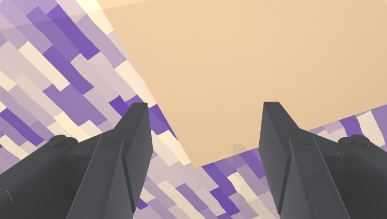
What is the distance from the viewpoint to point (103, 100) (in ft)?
0.54

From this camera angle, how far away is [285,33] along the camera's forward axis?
0.457 feet

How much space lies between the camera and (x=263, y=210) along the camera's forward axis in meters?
0.21

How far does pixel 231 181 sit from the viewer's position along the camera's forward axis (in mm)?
194

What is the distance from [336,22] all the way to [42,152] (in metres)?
0.14

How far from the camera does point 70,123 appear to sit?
17.2cm

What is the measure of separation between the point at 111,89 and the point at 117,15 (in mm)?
45

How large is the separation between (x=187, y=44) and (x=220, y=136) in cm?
6.5

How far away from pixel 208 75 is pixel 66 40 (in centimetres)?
8.2

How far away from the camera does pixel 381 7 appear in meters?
0.13

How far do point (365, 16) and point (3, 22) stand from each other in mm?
193

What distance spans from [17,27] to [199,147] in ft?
0.42

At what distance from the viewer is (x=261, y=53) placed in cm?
14.5

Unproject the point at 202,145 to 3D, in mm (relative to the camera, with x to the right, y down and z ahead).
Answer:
(6, 24, 177)

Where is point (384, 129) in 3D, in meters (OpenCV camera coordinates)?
(0.124, 0.013, 0.169)

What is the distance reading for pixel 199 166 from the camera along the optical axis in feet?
0.61

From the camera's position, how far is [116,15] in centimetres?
13.7

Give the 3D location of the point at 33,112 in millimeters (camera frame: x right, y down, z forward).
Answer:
(-103, 2, 168)
